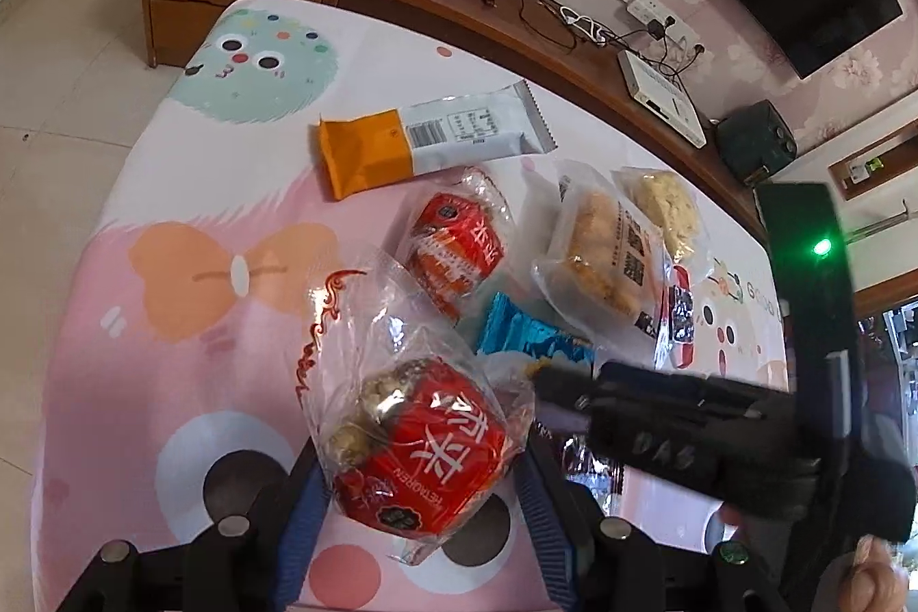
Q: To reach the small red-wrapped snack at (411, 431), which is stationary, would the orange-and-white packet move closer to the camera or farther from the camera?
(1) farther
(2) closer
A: 2
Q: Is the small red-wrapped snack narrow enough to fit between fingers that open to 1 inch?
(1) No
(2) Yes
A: 1
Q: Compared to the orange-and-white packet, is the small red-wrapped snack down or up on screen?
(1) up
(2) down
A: 2
